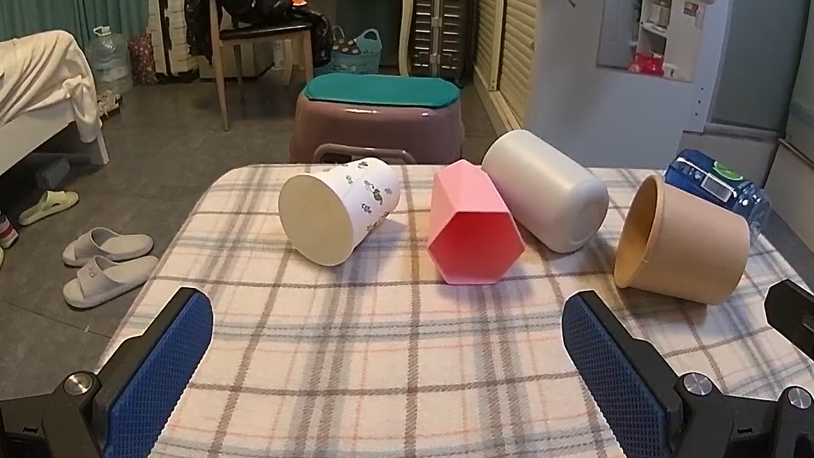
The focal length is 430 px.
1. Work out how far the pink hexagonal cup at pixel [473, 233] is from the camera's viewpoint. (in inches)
11.1 inches
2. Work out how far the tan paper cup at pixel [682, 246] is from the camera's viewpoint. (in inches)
9.3 inches
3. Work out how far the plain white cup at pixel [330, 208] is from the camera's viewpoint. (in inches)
11.6 inches
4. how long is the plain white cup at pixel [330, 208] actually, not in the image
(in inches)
3.7 inches
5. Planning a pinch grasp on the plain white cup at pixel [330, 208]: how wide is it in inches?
2.5 inches
